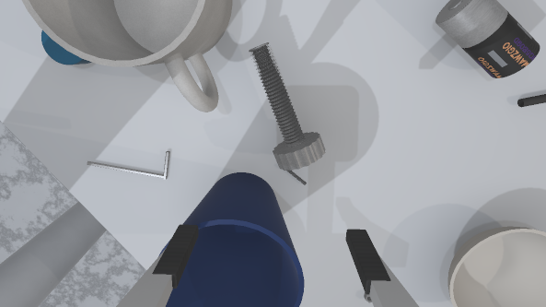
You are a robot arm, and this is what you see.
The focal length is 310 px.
Operator: the move, not forward, that aims the claw at the bolt at (296, 142) in centimetres?
Robot: 2 centimeters to the right and 3 centimeters up.
Operator: the move, not forward, that aims the claw at the battery in centimetres?
Robot: 14 centimeters to the right and 10 centimeters up.
Operator: the move, not forward, that aims the claw at the bowl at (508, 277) in centimetres?
Robot: 22 centimeters to the right and 11 centimeters down.
Operator: the move, not forward, that aims the claw at the cup at (238, 266) in centimetres?
Robot: 3 centimeters to the left and 7 centimeters down.
Operator: the move, not forward, that aims the claw at the spot at (260, 139) in centimetres?
Robot: 1 centimeter to the left and 2 centimeters up.
Operator: the move, not forward, that aims the claw at the spot at (325, 303) in centimetres?
Robot: 5 centimeters to the right and 15 centimeters down.
Operator: Is the hex key less than 30 centimeters from where the fingers end?
Robot: Yes.
Operator: If the gripper moves 3 centimeters in the direction it points, is it still short of the cup at (238, 266), or not?
Robot: Yes.
